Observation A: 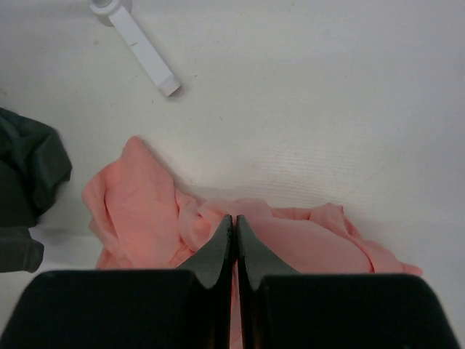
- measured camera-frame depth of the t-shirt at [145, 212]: 36.3 centimeters.
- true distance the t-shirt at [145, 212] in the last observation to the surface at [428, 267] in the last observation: 35.0 centimeters.
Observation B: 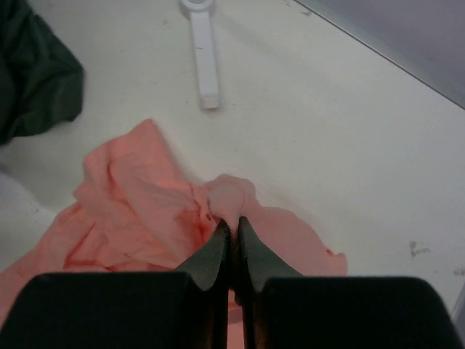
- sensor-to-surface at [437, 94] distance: 48.6 centimeters.
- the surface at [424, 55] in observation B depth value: 48.5 centimeters.
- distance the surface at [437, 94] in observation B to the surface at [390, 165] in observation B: 15.8 centimeters.
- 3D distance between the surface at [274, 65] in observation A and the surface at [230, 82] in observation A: 6.3 centimeters.
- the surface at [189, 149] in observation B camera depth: 43.8 centimeters.
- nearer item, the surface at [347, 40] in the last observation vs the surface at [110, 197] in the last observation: The surface at [110, 197] in the last observation.
